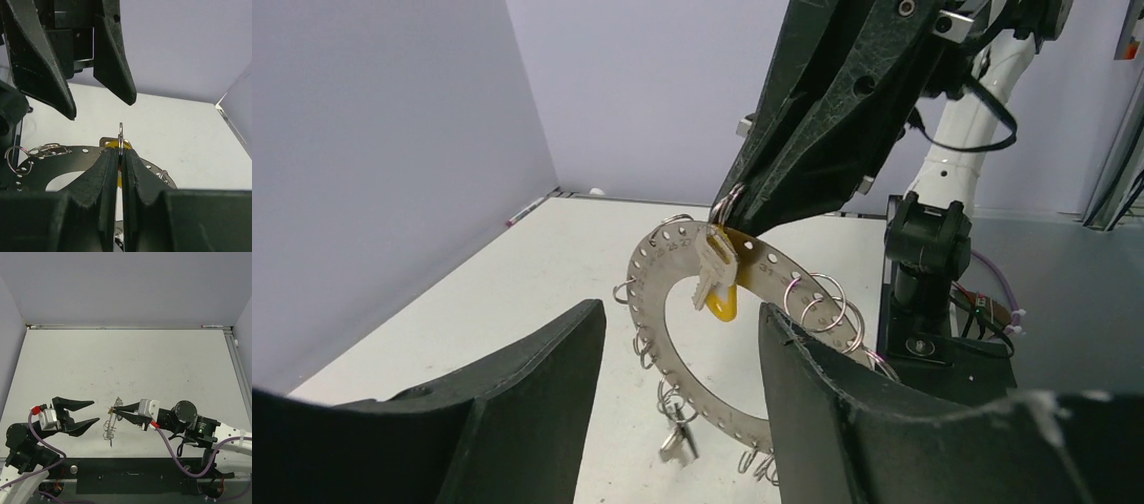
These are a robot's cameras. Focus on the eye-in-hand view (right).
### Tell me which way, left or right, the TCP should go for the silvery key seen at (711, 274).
right

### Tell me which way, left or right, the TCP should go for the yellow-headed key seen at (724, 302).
right

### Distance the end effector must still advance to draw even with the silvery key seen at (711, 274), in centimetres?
3 centimetres

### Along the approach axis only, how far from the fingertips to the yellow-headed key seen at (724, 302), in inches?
1 inch

